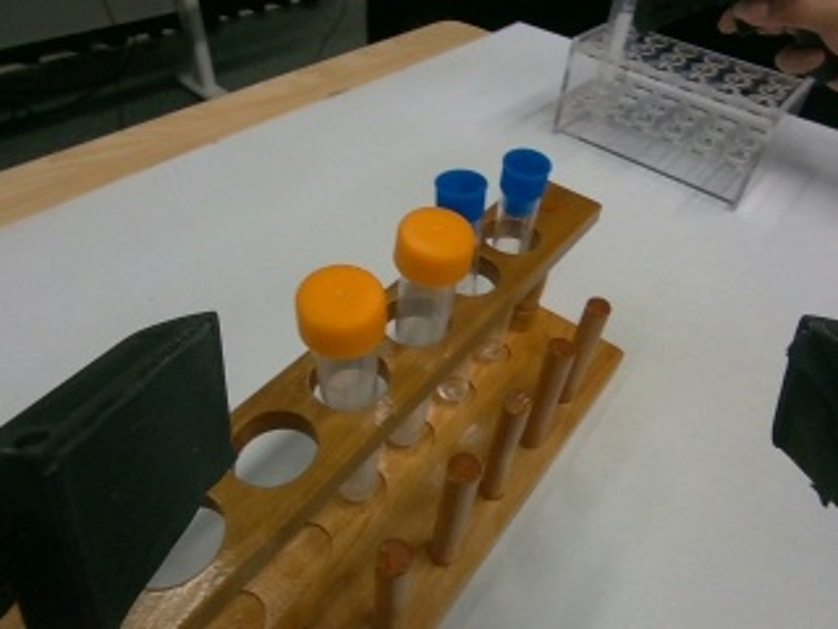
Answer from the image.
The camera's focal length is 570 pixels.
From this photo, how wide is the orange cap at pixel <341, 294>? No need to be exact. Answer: 2 cm
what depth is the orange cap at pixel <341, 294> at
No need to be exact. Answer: 13 cm
